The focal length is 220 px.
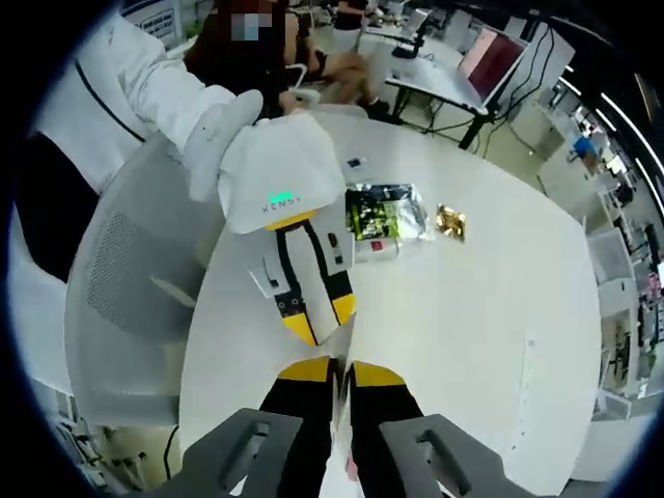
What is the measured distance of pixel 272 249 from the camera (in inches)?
6.42

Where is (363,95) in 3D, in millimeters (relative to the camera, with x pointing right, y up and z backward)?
(144, 1269, -1363)

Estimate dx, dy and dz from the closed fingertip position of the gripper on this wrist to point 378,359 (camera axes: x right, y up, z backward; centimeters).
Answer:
(3.3, -7.9, -14.3)

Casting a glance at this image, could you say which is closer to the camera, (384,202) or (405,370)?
(405,370)

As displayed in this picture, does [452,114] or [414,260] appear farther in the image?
[452,114]

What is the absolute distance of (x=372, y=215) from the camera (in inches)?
13.70

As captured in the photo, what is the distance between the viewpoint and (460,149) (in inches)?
19.00

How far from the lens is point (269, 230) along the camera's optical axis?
0.158 metres

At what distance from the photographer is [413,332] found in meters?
0.290

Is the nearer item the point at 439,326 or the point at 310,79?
the point at 439,326

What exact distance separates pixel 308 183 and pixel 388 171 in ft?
1.147

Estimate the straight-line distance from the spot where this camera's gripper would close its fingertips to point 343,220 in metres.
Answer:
0.096

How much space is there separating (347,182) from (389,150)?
0.144 m

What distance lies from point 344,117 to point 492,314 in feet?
1.755

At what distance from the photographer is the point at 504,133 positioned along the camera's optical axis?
2.164m

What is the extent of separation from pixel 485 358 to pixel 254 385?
0.353m

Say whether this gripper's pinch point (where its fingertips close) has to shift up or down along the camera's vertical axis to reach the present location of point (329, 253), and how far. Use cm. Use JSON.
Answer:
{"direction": "up", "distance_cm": 6.0}

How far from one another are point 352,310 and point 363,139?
1.277 ft

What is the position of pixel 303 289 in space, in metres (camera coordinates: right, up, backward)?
(-0.056, -0.042, -0.294)

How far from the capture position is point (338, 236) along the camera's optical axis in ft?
0.567

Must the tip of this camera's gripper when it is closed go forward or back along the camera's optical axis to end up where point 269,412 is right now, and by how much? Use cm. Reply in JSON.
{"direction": "back", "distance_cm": 6.9}

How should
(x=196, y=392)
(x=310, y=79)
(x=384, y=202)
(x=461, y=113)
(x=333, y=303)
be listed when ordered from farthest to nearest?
(x=461, y=113) > (x=310, y=79) > (x=384, y=202) > (x=196, y=392) > (x=333, y=303)

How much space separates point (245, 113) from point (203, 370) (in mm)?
307

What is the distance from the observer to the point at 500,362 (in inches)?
11.14

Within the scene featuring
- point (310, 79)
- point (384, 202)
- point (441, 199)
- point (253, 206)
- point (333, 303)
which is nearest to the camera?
point (253, 206)

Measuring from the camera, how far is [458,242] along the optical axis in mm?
359

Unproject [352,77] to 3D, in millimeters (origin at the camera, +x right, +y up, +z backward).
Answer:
(49, 1270, -1146)
